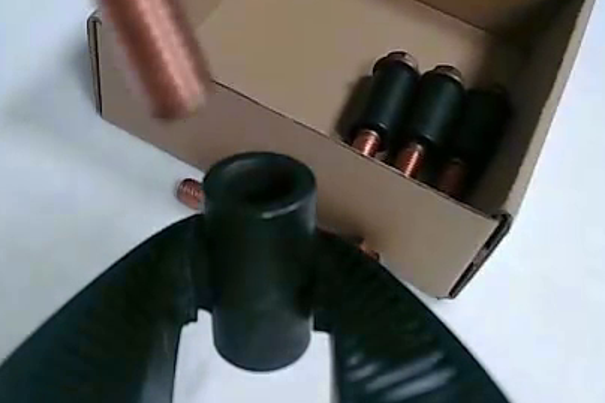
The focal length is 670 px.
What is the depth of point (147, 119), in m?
0.254
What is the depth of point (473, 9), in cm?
33.1
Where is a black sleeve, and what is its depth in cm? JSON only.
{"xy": [259, 249], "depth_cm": 11.5}
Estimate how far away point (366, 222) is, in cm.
23.2
